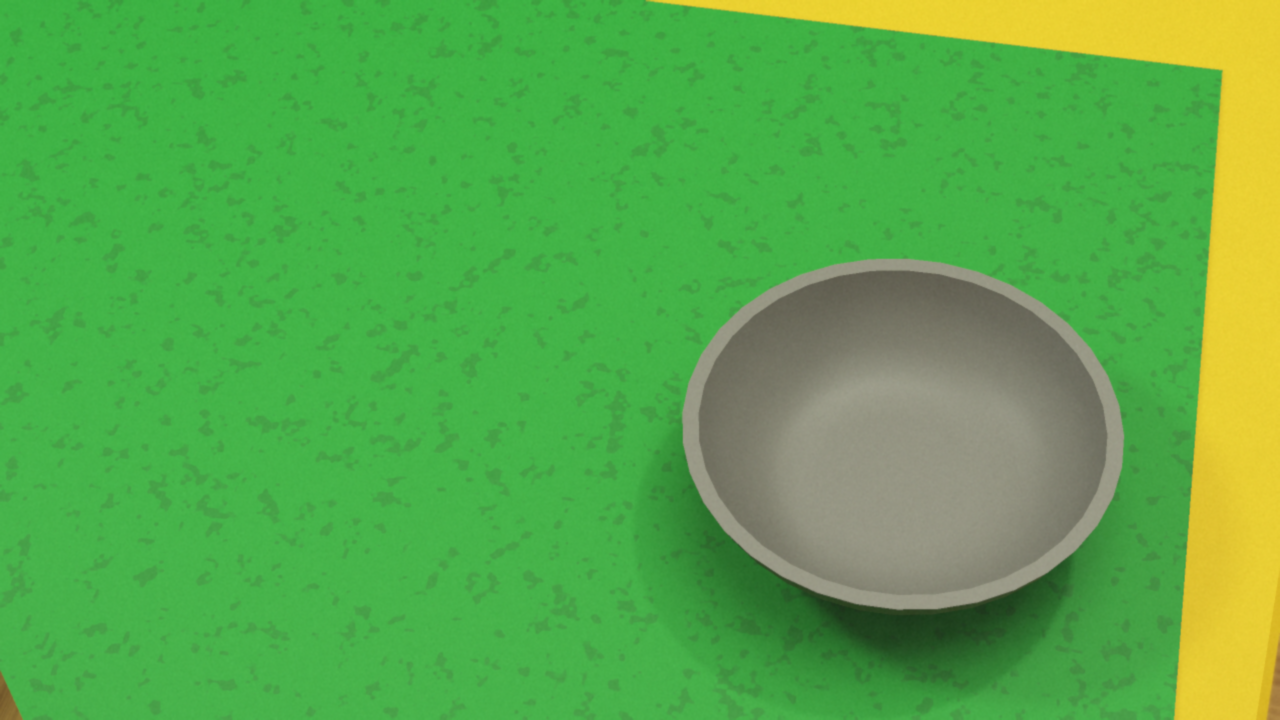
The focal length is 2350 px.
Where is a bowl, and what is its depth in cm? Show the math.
Location: (902, 435)
Edges: (683, 437), (1123, 437)
Size in the image = 1123 - 683 = 440 px
Real size ≈ 8.1 cm
Depth = focal length * real size / size in the image = 2350 * 8.1 / 440 = 43.3 cm
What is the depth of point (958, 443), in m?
0.456
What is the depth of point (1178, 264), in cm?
48.8
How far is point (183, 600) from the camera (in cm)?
44.3
